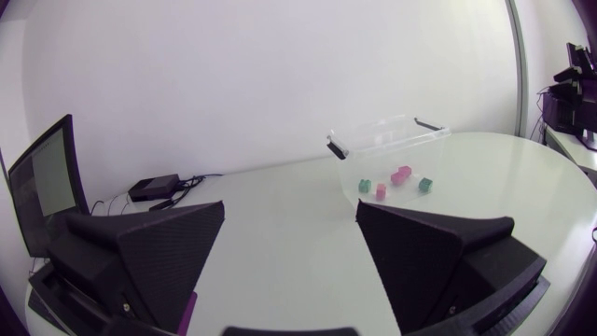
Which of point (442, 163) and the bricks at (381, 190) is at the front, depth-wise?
The bricks at (381, 190) is closer to the camera.
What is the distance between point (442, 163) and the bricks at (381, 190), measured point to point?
It comes to 33.9 cm.
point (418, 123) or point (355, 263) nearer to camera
It looks like point (355, 263) is nearer.
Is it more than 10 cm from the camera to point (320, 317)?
yes
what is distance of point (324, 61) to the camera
Estimated at 71.1 cm.
